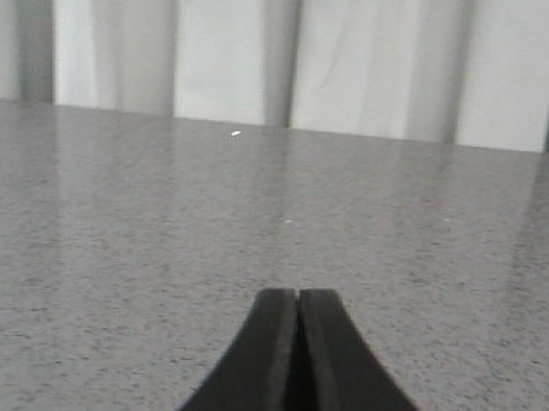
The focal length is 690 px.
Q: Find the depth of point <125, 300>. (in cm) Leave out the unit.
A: 42.7
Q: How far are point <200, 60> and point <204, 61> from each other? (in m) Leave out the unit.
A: 0.005
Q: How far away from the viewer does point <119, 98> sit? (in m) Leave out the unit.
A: 0.786
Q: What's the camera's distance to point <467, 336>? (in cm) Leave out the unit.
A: 41.7
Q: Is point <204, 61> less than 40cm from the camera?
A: No
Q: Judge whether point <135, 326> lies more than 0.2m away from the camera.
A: Yes
